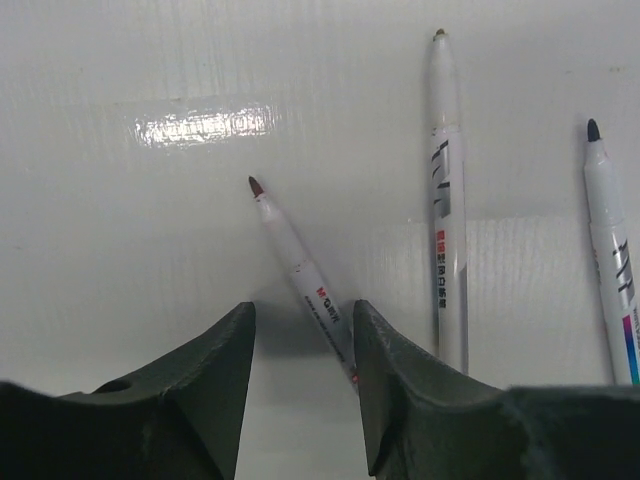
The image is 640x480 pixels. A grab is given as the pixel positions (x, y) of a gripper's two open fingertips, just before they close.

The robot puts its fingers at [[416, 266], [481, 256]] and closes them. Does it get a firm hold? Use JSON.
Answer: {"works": true}

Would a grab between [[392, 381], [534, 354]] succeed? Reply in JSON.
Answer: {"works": false, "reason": "slips"}

